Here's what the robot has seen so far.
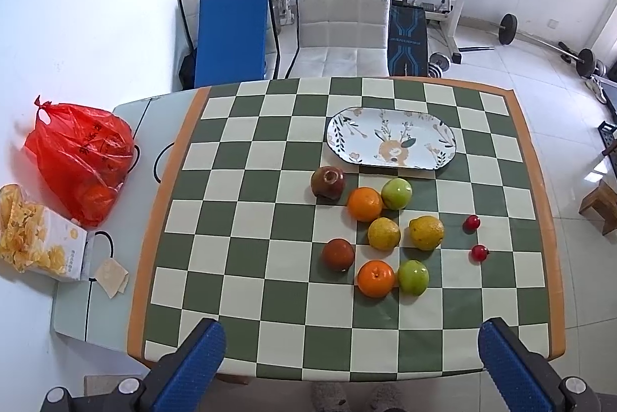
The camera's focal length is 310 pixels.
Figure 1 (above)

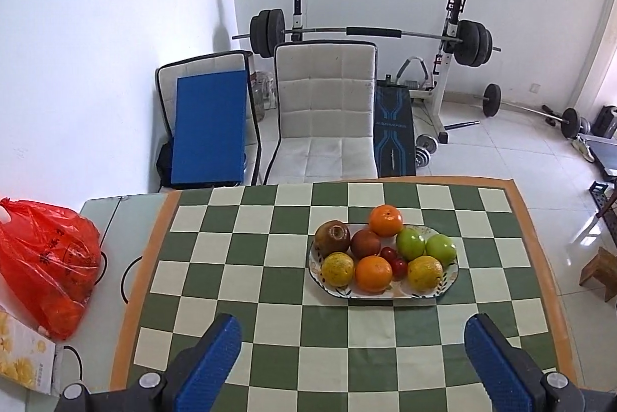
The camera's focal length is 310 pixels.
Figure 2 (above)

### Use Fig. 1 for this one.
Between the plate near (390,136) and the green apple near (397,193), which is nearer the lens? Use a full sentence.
Between the plate near (390,136) and the green apple near (397,193), the nearer to the camera turns out to be the green apple.

